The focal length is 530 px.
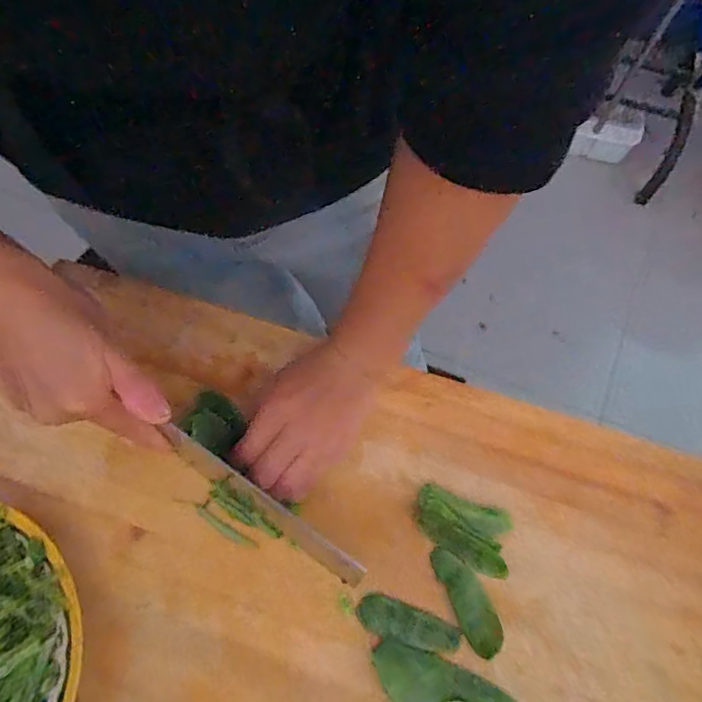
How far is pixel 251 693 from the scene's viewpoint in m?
0.334

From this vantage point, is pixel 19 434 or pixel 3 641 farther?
pixel 19 434

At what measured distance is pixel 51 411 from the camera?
291 millimetres

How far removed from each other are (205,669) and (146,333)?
237 mm

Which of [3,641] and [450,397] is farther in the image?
[450,397]

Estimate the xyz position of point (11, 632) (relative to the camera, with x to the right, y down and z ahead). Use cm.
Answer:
(-19.8, 16.5, 30.8)

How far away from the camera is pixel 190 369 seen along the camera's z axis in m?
0.402

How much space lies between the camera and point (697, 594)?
0.339 m

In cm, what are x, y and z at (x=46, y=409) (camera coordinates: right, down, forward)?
(-16.7, 3.2, 29.0)

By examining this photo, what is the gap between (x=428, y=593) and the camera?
347mm

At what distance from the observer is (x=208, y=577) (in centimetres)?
35.4

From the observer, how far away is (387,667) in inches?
12.99

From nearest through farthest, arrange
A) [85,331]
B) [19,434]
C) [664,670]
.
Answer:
1. [85,331]
2. [664,670]
3. [19,434]

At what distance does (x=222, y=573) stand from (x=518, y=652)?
19.8 cm

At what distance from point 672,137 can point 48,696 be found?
4.754 ft

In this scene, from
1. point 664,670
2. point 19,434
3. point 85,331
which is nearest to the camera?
point 85,331

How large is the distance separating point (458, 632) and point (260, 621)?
0.422ft

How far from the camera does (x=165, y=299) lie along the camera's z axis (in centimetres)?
42.1

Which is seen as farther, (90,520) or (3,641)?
(90,520)

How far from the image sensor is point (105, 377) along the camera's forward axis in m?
0.294

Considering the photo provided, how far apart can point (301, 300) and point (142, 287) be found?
5.34 inches

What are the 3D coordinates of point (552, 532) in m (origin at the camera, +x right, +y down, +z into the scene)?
(0.137, 0.123, 0.358)

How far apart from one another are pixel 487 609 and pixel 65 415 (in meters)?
0.284
